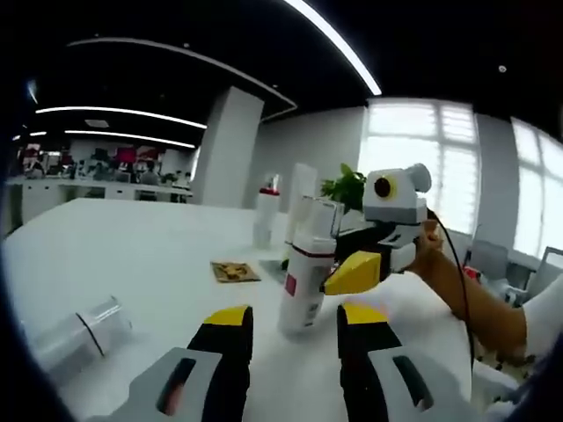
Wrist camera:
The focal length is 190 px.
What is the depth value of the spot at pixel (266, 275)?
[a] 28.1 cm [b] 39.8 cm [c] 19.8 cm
a
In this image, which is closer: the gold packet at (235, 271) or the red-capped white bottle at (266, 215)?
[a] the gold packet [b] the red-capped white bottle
a
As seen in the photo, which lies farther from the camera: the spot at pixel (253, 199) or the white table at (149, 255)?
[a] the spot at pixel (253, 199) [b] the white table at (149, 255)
a
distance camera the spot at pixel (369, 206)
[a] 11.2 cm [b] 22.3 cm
b
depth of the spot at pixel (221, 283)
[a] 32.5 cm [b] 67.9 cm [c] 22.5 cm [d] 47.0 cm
c
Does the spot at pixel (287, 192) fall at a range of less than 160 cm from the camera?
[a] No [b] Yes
a
